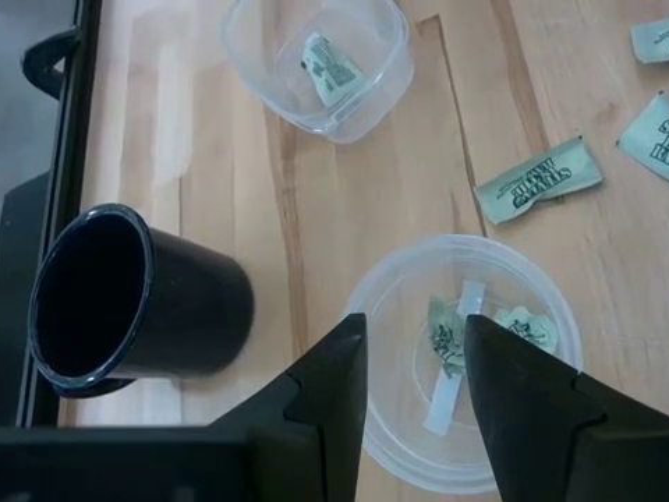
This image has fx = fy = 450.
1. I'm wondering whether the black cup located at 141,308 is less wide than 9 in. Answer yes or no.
Yes.
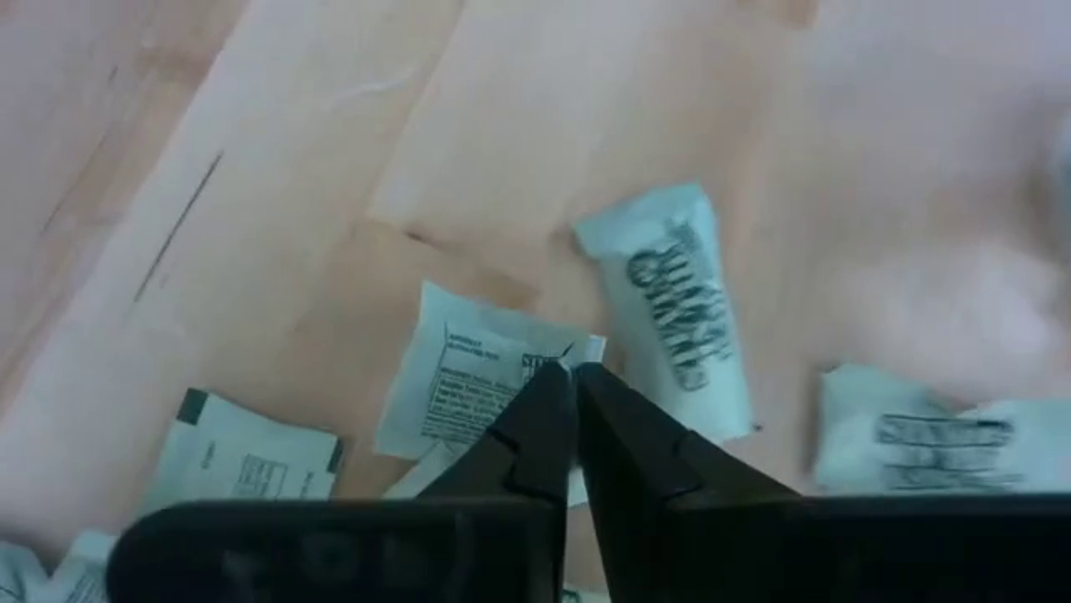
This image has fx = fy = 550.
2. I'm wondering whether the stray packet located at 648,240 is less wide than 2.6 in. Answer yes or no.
Yes.
